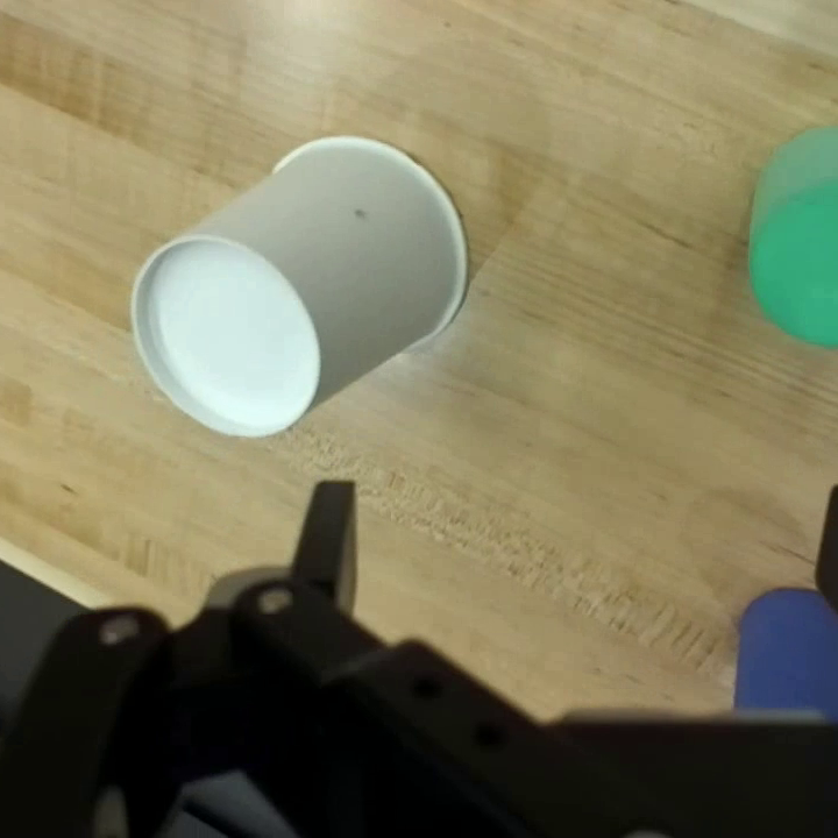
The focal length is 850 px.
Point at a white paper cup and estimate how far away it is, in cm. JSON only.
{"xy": [311, 281], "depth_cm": 21.7}
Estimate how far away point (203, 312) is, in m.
0.227
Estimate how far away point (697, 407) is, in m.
0.280
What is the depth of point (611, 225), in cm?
26.5
